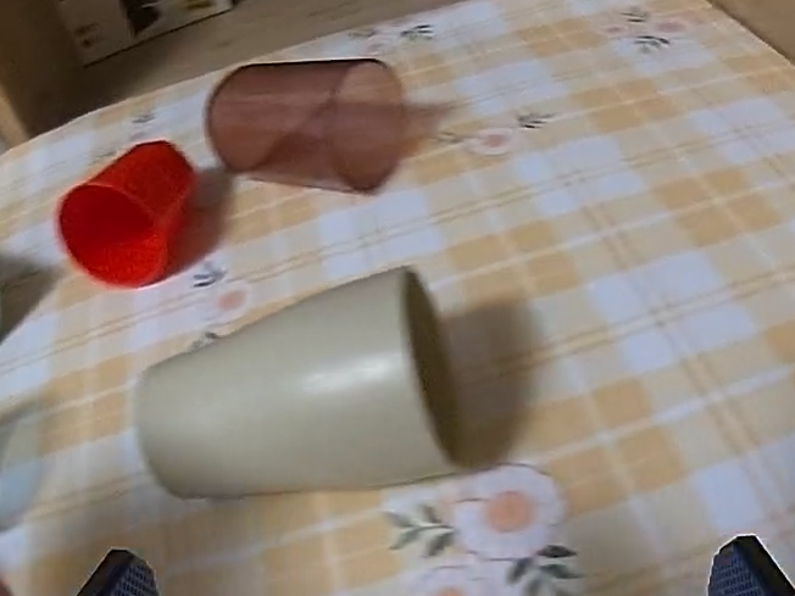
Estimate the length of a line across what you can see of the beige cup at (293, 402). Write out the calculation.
True span ≈ 6.1 cm
Opposite edges: (275, 313), (311, 490)
Span in the image = √((311 - 275)² + (490 - 313)²) = 181 px
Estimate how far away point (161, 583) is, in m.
0.27
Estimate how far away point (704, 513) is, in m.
0.24
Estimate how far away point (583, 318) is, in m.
0.31
